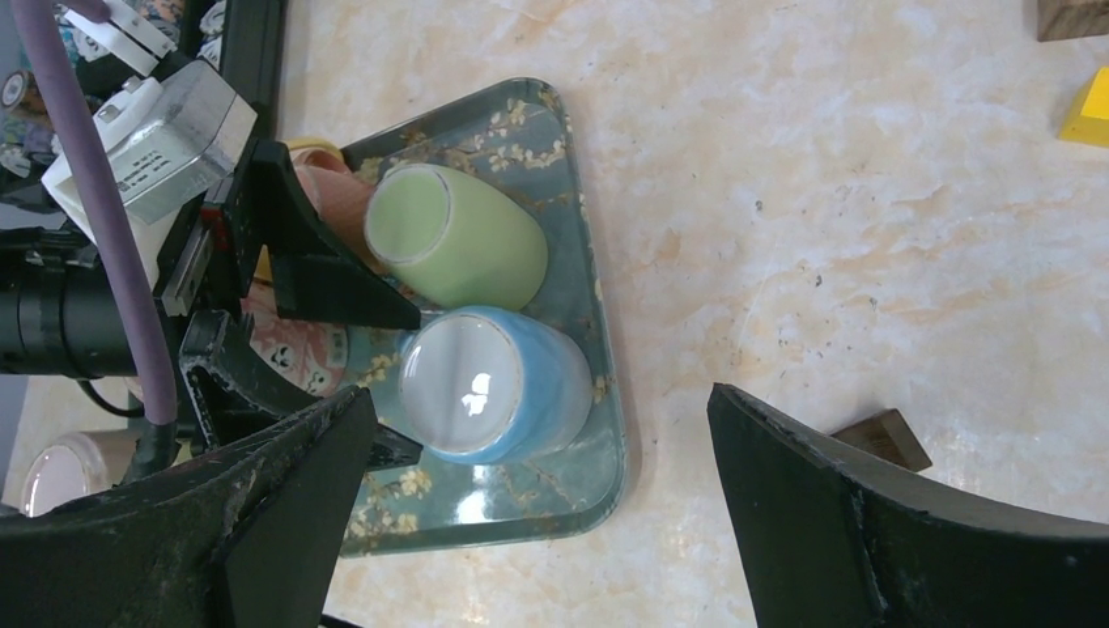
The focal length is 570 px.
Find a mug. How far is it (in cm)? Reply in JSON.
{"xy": [494, 372], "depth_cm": 28.0}
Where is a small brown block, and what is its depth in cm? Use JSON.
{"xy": [879, 435], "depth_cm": 27.4}
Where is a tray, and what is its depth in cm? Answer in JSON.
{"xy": [437, 504], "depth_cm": 38.2}
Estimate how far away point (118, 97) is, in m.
0.170
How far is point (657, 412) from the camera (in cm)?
34.0
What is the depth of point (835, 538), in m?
0.085
